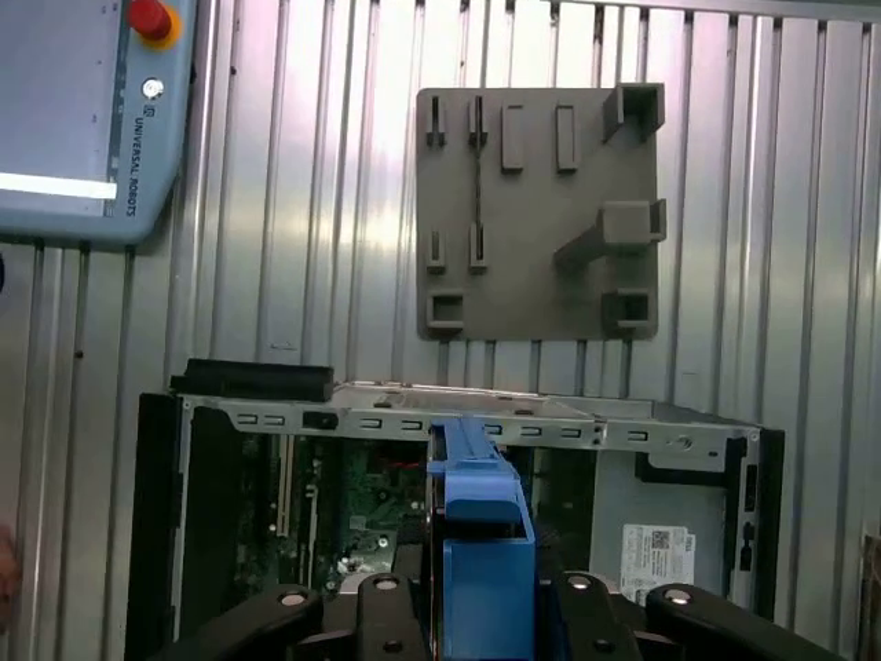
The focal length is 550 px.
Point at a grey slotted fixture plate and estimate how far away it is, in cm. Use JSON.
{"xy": [543, 214], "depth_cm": 46.6}
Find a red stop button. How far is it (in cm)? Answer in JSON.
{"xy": [145, 21], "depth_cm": 41.6}
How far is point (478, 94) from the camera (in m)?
0.466
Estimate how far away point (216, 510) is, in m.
0.377
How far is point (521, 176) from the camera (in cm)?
46.6
